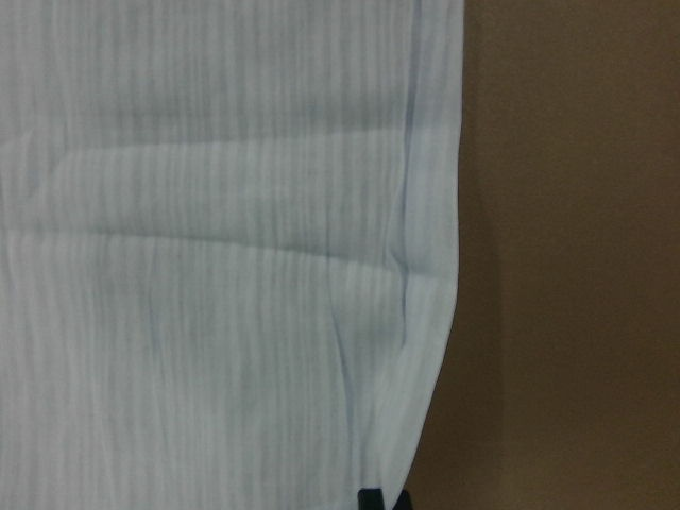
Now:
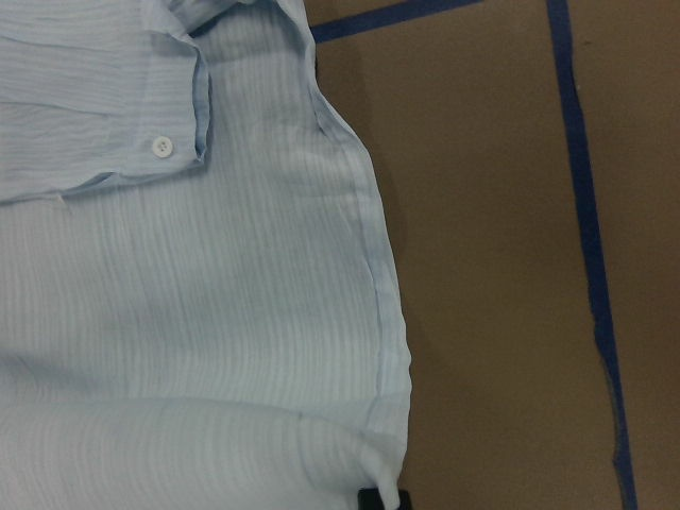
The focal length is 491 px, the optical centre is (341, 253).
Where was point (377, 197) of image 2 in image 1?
out of view
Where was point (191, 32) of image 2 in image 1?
out of view
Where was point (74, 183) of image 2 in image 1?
out of view
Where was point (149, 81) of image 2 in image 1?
out of view
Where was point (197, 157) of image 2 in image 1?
out of view
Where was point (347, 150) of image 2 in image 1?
out of view
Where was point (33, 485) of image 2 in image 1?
out of view
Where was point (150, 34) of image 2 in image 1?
out of view
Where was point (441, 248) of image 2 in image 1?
out of view
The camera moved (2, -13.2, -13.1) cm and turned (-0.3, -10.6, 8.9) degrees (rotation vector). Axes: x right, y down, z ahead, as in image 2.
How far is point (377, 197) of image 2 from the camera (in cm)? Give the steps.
Same point in image 1: out of view, so can't triangulate
Depth ≈ 27.1 cm
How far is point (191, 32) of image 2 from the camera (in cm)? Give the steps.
Same point in image 1: out of view, so can't triangulate
Depth ≈ 28.4 cm
